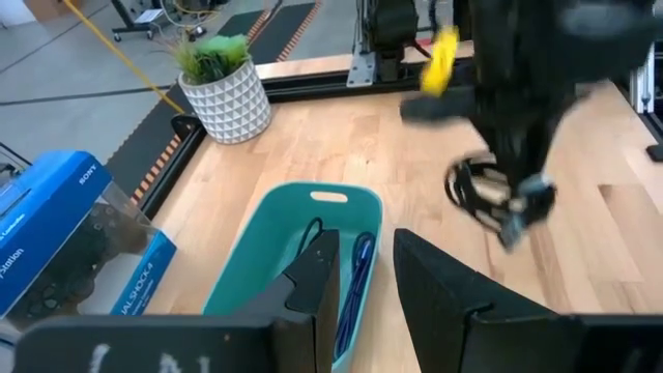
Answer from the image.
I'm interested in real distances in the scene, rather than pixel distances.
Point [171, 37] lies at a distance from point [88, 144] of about 1944 mm.
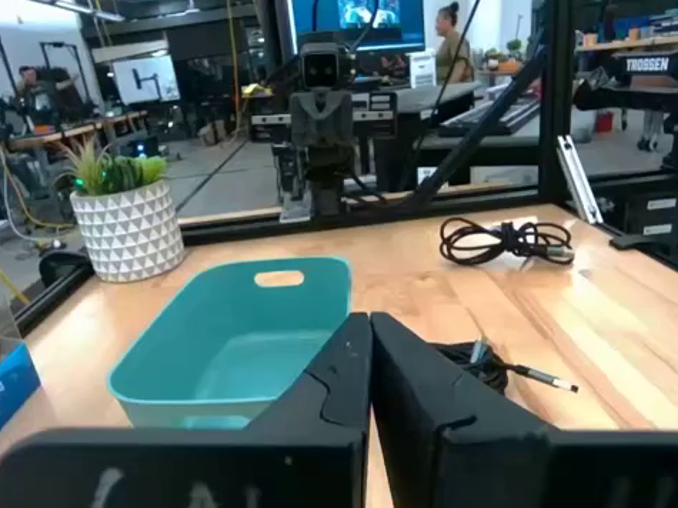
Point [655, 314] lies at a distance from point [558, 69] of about 440 mm.
